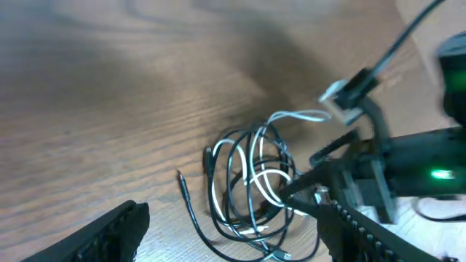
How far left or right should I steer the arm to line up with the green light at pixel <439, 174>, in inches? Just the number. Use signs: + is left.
-6.4
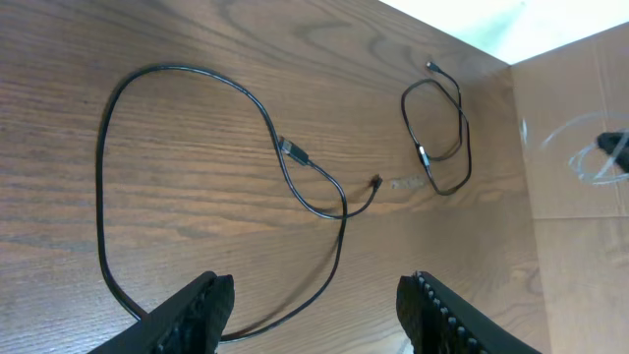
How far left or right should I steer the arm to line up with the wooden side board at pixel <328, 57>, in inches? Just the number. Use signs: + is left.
-0.6
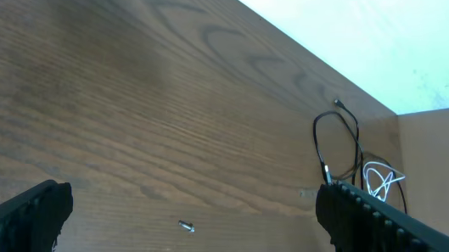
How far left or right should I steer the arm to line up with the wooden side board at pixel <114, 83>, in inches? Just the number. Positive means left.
3.7
